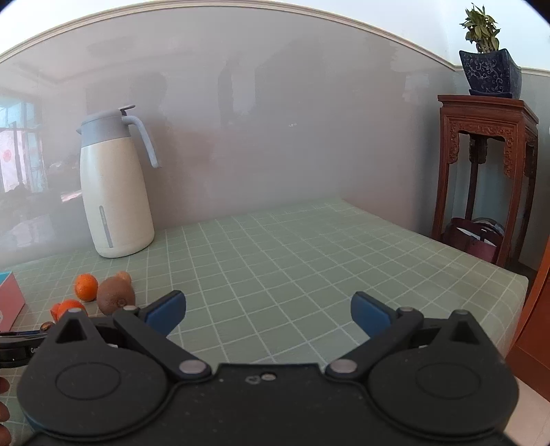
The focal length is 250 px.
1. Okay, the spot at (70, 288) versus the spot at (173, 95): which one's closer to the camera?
The spot at (70, 288) is closer.
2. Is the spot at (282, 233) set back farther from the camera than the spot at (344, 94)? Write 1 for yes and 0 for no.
0
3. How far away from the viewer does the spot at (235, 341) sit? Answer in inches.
It's about 8.7 inches away.
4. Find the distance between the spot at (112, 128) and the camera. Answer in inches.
It's roughly 13.5 inches from the lens.
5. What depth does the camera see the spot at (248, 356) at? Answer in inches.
Close to 8.0 inches.
